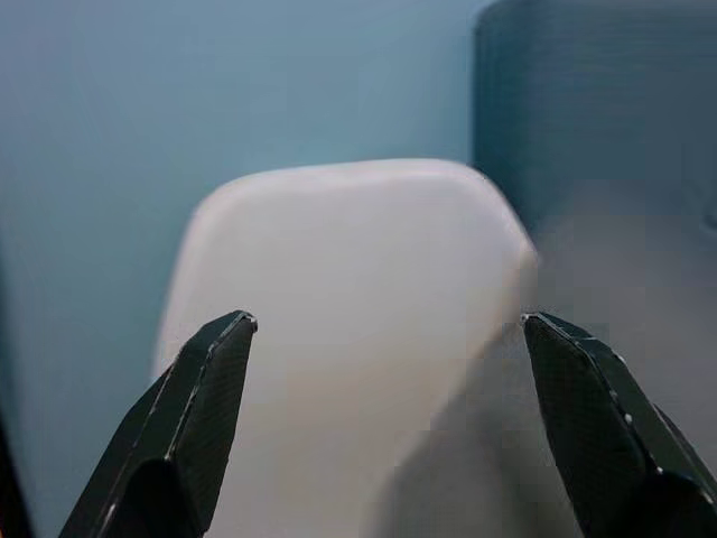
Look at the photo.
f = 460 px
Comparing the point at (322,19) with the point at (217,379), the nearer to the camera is the point at (217,379).
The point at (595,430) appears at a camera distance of 8.0 cm.
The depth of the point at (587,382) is 8.2 cm.
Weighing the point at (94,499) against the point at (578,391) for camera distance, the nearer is the point at (94,499).
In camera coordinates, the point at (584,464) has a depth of 8.3 cm.
